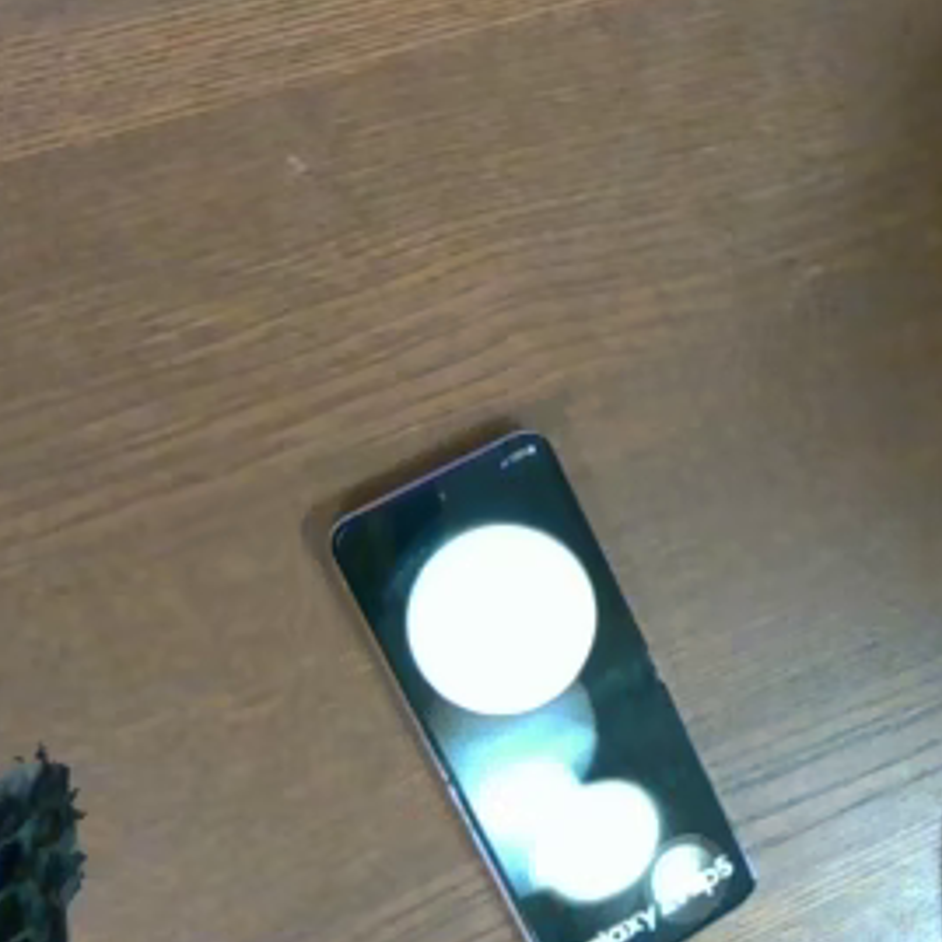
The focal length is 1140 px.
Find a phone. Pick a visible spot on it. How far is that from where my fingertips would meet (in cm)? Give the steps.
Where the fingertips would meet: pixel (610, 846), depth: about 9.5 cm
Phone: pixel (474, 569), depth: about 33.3 cm
Forward = object depth - fingertip depth = 33.3 - 9.5 = 23.8 cm
Right of the fingertips: about -4.2 cm
Down from the fingertips: about 0.3 cm
Total distance = sqrt(forward^2 + right^2 + down^2) = sqrt(23.8^2 + (-4.2)^2 + 0.3^2) = 24.2 cm
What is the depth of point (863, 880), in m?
0.38
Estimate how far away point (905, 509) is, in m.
0.38
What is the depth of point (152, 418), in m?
0.32
